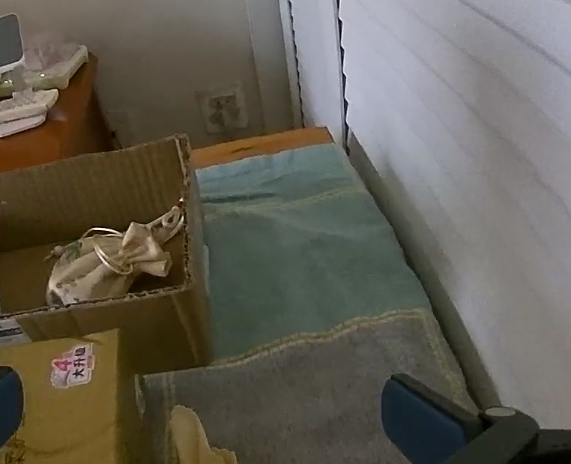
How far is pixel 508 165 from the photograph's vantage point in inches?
9.19

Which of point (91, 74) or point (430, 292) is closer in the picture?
point (430, 292)

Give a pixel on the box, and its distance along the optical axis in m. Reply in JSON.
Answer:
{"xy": [109, 320], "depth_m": 0.258}

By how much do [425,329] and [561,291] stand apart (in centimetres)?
10.6

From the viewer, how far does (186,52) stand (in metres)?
0.941

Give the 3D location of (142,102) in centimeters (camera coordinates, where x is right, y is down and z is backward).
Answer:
(-25.7, -23.8, -98.0)

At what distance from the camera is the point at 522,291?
23.8 centimetres

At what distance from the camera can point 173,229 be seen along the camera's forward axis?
0.340 m

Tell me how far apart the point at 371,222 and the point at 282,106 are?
682mm

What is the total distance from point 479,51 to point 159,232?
21.2 centimetres

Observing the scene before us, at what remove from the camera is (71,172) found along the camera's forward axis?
0.353m

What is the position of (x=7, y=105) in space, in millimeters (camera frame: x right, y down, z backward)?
(-379, -180, -693)

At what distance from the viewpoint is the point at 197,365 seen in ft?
0.965

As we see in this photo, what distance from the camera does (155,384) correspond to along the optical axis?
0.288 metres

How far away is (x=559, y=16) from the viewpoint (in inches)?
6.59

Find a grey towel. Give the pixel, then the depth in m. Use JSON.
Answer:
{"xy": [321, 408], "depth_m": 0.264}

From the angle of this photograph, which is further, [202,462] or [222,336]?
[222,336]

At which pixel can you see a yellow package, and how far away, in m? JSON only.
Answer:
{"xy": [59, 423], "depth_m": 0.206}

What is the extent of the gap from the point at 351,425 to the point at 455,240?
121mm

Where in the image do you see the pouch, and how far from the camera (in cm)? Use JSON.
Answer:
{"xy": [104, 260], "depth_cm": 31.2}

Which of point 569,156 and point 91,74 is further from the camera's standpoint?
point 91,74
